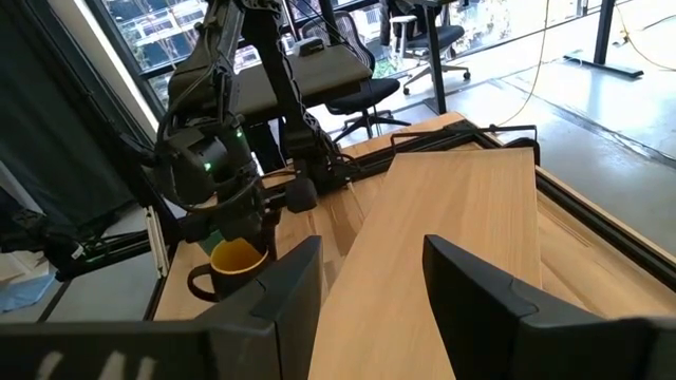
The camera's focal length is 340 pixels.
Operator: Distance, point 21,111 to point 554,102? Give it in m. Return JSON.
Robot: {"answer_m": 3.95}
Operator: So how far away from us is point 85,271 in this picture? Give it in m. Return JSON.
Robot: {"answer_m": 0.79}
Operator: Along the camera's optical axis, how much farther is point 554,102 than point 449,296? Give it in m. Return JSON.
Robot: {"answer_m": 2.55}
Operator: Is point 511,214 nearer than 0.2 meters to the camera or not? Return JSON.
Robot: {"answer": false}
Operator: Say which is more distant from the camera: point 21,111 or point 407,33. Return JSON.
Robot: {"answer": "point 407,33"}
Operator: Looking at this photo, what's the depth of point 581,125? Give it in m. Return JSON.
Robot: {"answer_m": 2.31}
